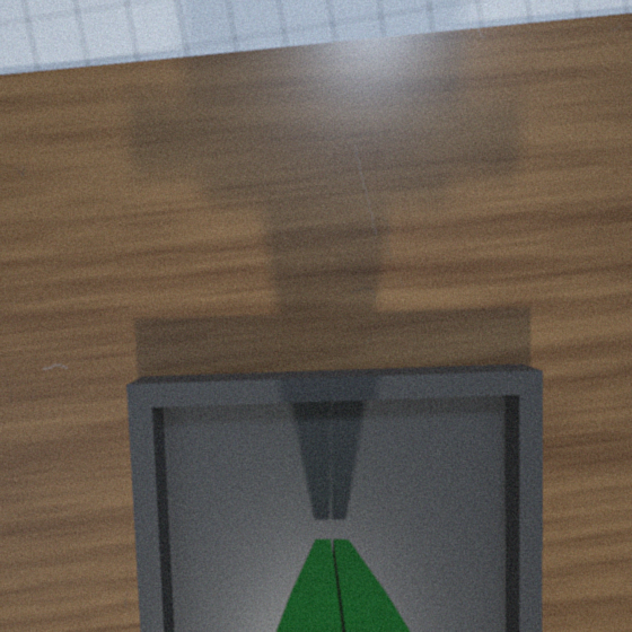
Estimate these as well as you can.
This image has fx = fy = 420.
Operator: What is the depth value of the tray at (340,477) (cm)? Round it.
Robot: 15
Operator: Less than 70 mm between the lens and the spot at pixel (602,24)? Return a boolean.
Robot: False
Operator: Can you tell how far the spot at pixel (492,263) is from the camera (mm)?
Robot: 151
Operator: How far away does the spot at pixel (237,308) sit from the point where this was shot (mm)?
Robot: 150
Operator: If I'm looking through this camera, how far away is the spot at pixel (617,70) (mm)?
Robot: 148
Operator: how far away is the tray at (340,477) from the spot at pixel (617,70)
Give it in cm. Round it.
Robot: 17
